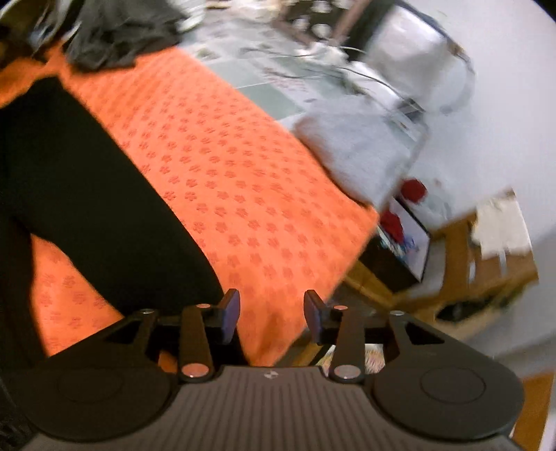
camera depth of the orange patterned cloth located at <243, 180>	288 mm
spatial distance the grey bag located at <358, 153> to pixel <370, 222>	99 mm
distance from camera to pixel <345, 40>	607 mm
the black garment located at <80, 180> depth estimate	202 mm
